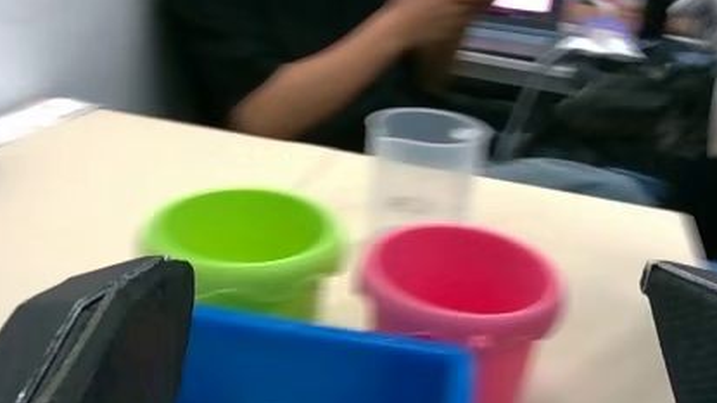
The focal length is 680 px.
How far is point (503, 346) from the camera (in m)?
0.347
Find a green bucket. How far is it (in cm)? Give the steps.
Location: (277, 268)
Edge pixels: (145, 231), (340, 264)
Span in pixels = √((340 − 145)² + (264 − 231)²) = 198 px
True span ≈ 11.6 cm
Depth = focal length × true span / span in pixels = 680 × 11.6 / 198 = 39.8 cm
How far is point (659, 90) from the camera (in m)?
0.428
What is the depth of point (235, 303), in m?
0.370
